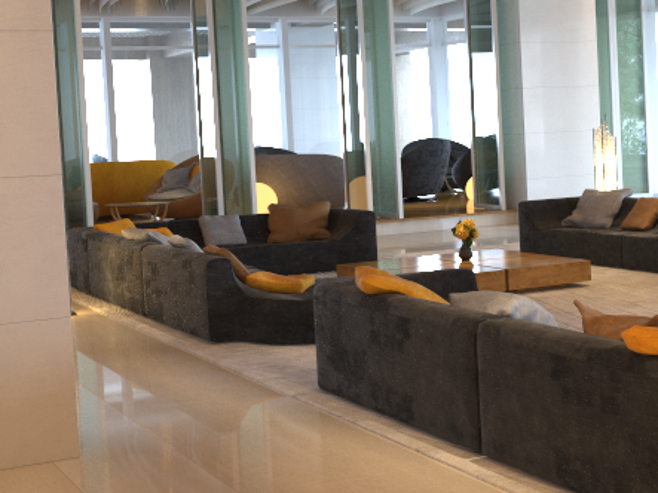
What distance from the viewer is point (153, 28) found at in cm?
2366

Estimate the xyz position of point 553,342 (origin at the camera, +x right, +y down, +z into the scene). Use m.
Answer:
(0.83, 0.36, 4.85)

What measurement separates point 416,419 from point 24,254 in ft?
6.06

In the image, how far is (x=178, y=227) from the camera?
13.3 metres

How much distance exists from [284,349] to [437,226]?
9.38m

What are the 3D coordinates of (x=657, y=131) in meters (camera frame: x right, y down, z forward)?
(4.91, -1.73, 19.33)

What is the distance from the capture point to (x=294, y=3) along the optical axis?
78.8ft

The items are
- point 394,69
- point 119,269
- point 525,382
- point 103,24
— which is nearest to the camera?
point 525,382

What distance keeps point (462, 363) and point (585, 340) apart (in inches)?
35.3

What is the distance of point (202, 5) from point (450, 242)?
14.2 feet

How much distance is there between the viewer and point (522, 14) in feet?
58.0

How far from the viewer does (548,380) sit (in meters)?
4.86

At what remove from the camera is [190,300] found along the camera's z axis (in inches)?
364

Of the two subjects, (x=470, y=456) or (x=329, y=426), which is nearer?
(x=470, y=456)

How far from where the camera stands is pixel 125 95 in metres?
23.6

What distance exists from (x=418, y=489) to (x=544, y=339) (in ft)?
2.52

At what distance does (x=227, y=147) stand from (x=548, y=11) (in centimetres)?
473

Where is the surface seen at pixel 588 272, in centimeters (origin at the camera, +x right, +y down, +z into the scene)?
(214, 22, 1073)

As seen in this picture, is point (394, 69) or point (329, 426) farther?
point (394, 69)

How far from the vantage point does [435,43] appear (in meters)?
25.5

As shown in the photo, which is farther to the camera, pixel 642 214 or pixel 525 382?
pixel 642 214

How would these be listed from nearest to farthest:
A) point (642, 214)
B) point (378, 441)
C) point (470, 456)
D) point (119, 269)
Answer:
point (470, 456), point (378, 441), point (119, 269), point (642, 214)

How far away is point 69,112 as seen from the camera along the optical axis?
16.4m
